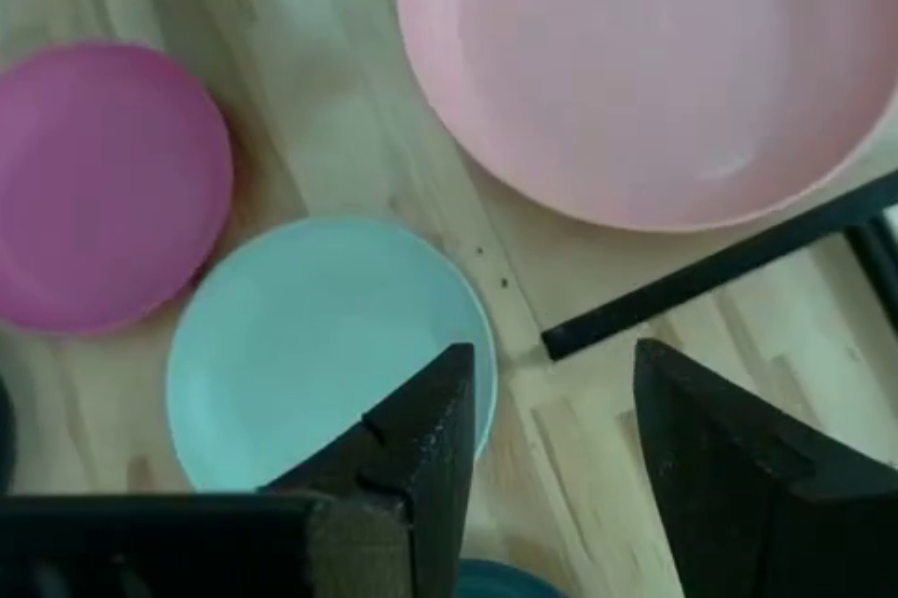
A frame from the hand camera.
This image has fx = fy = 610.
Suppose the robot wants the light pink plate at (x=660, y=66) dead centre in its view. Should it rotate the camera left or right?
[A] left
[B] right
[B] right
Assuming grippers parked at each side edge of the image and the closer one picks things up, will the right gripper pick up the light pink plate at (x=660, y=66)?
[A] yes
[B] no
[A] yes
